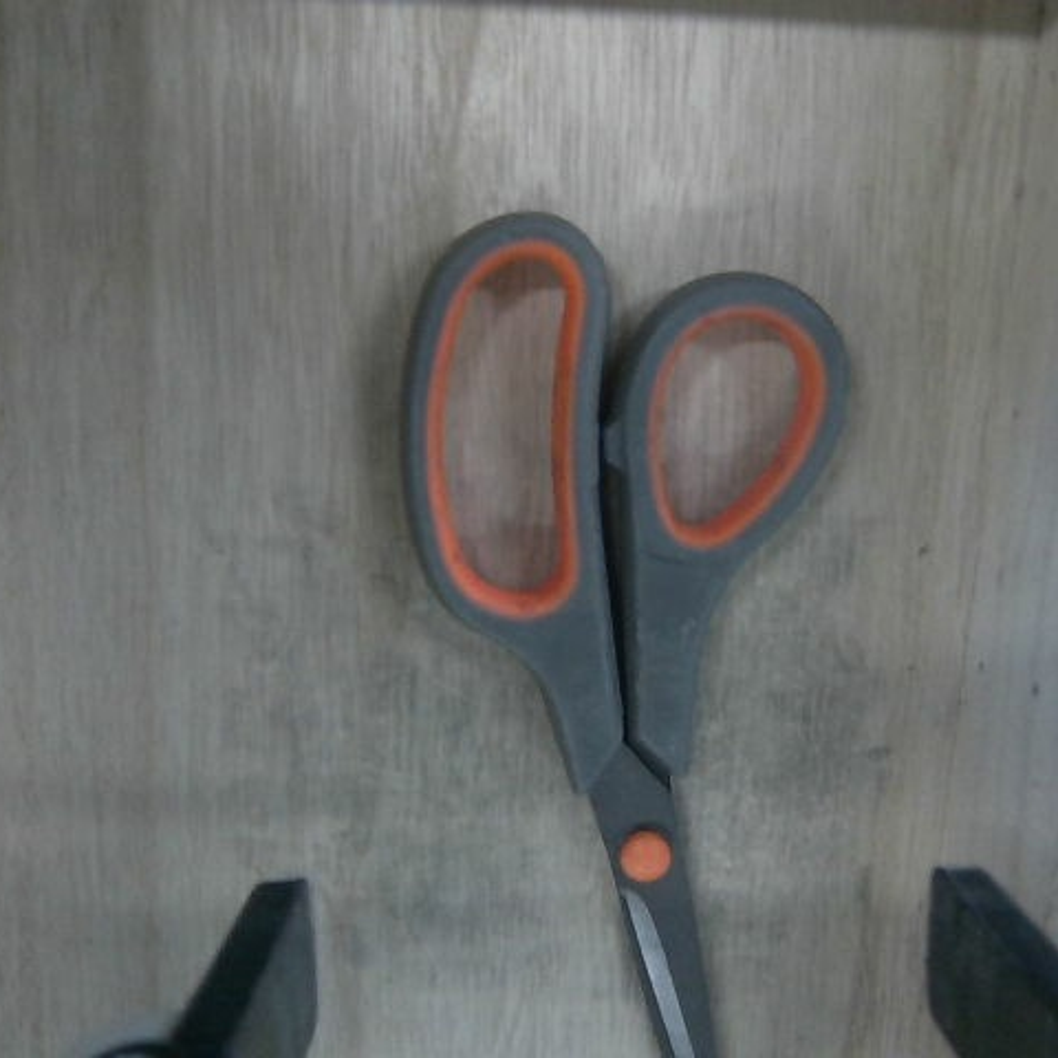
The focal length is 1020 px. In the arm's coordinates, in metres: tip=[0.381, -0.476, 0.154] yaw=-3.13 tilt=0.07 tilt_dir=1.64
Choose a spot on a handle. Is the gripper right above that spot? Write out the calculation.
Handle: at (677, 563)
Where the gripper would land: (601, 802)
Error right in the image ≈ 0.014 m
Error up in the image ≈ 0.048 m
Image right, in the arm's axes = (cos(yaw), sin(yaw)) = (cos(-3.13), sin(-3.13)) = (-1.000, -0.012)
Image up, in the arm's axes = (-sin(yaw), cos(yaw)) = (0.012, -1.000)
Move = error right · image right + error up · image up = 0.014 · (-1.000, -0.012) + 0.048 · (0.012, -1.000) = (-0.013, -0.048) m
New position = tip + move = (0.381, -0.476) + (-0.013, -0.048) = (0.368, -0.524) m
Length of the move = √((-0.013)² + (-0.048)²) = 0.050 m
Lined up (within 0.02 m)? 0.050 ≥ 0.02, so no
